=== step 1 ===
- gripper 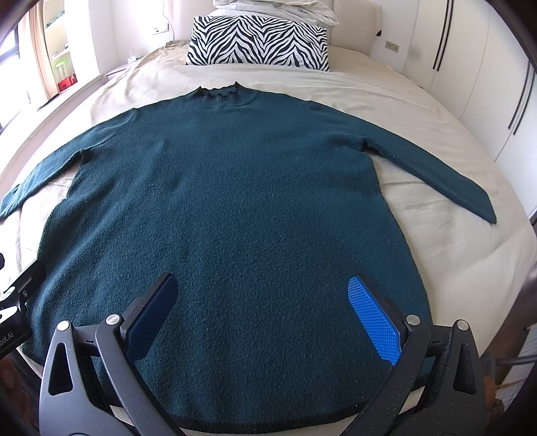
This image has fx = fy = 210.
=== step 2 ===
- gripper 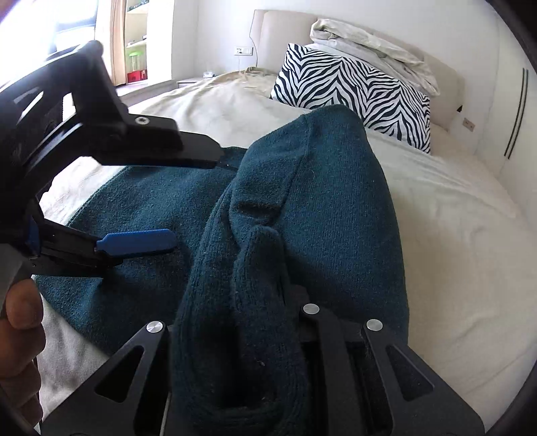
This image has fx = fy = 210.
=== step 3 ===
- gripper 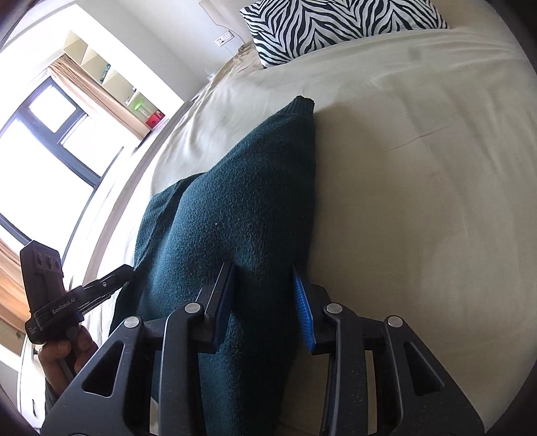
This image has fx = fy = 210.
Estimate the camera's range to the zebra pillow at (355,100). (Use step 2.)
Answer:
Roughly 54.4 cm from the viewpoint.
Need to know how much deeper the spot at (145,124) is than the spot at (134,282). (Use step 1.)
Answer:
Depth difference is 12.2 cm.
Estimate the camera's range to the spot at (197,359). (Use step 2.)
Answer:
Estimated at 6.4 cm.
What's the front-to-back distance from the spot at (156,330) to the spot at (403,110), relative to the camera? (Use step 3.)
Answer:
About 8.4 cm further away.
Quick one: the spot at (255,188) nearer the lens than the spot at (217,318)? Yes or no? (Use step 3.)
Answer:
no
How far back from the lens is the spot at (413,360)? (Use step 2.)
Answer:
4.3 cm from the camera.
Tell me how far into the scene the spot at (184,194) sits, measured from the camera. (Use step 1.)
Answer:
It's roughly 19.4 cm from the lens.
